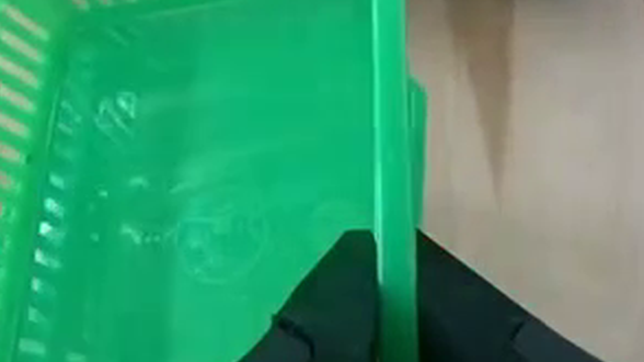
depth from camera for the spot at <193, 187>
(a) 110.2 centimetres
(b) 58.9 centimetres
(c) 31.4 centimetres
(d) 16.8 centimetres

(d)

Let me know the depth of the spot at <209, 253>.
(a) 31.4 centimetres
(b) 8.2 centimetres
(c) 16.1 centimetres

(c)

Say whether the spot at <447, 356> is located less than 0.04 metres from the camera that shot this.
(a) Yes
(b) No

(b)

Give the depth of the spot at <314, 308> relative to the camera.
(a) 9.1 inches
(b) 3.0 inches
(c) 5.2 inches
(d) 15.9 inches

(b)

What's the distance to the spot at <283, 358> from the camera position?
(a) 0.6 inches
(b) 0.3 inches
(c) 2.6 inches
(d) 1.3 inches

(c)

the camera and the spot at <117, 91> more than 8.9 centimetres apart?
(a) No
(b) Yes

(b)

